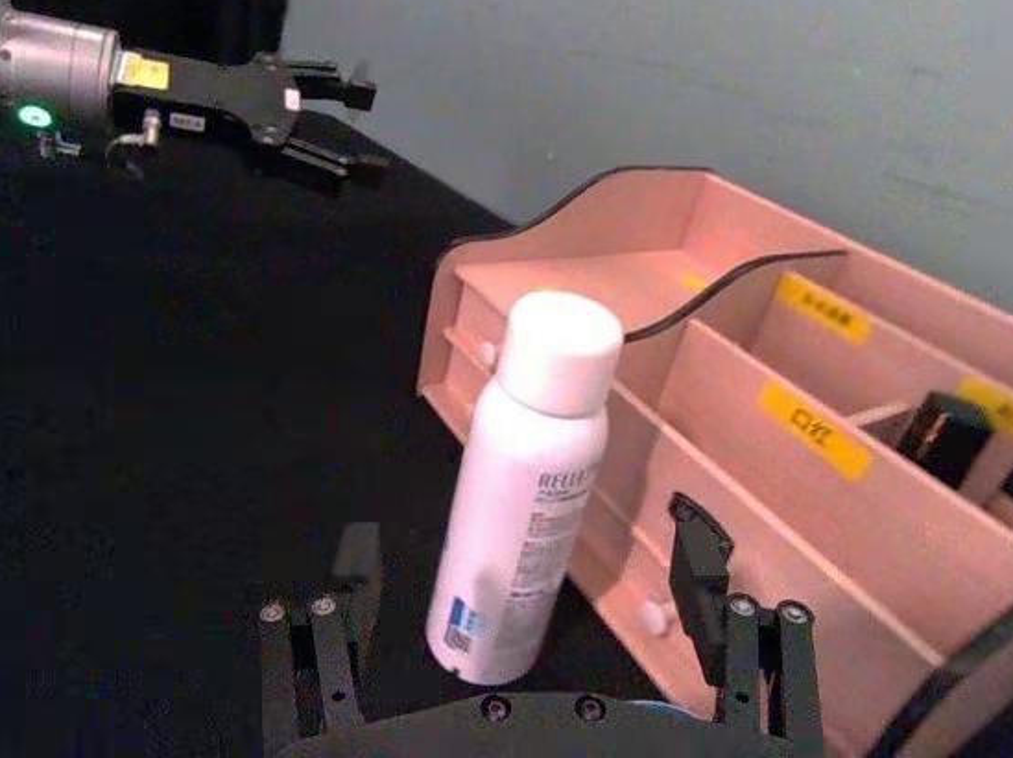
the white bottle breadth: 1.6 inches.
